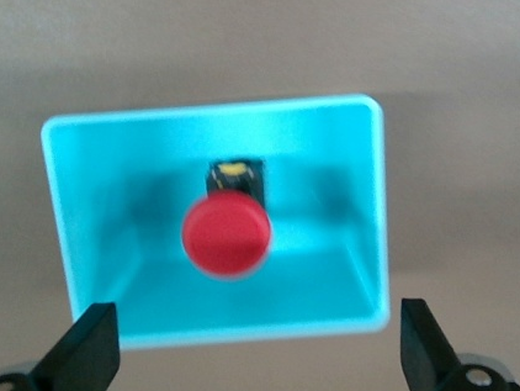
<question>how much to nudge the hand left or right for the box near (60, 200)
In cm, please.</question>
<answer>Something like 9.1 cm left.</answer>
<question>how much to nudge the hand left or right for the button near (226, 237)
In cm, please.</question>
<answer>Something like 1.8 cm left.</answer>
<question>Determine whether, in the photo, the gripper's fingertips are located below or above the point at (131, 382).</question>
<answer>In the photo, the gripper's fingertips are above the point at (131, 382).</answer>
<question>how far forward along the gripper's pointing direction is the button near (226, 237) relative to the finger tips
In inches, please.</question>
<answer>1.6 in from the fingertips.</answer>
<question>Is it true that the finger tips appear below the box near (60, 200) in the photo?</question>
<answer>Yes.</answer>
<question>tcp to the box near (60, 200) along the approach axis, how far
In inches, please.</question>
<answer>1.9 in in the pointing direction.</answer>
